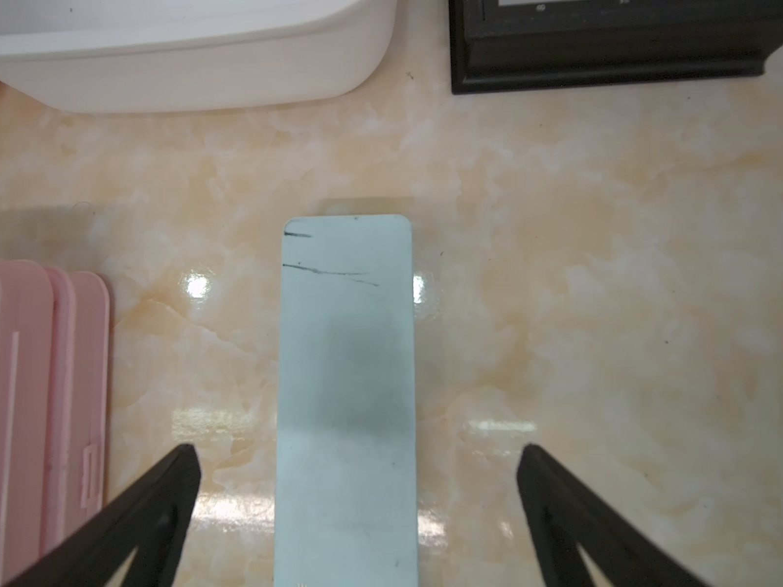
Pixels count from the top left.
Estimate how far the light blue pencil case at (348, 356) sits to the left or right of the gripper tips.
7 mm to the left
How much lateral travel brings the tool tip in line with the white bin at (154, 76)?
100 mm to the left
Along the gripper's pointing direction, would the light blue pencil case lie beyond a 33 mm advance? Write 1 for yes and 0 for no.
1
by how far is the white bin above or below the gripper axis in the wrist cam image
100 mm up
